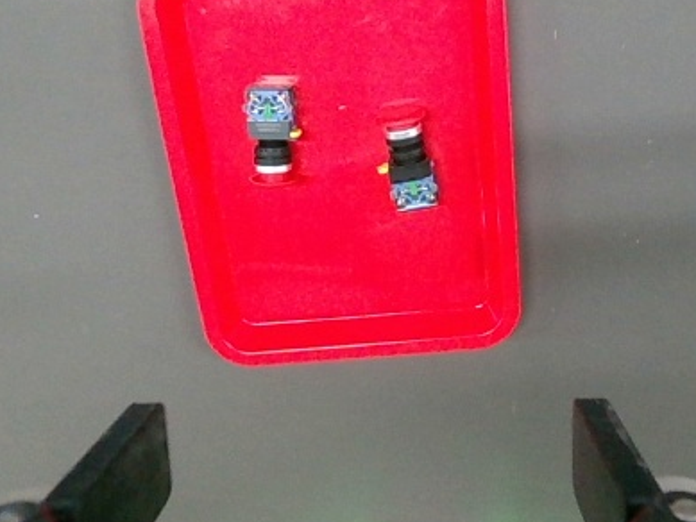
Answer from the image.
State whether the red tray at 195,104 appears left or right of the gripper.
left
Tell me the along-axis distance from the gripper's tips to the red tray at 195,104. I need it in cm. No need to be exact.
approx. 39 centimeters
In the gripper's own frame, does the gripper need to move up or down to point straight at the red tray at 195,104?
up
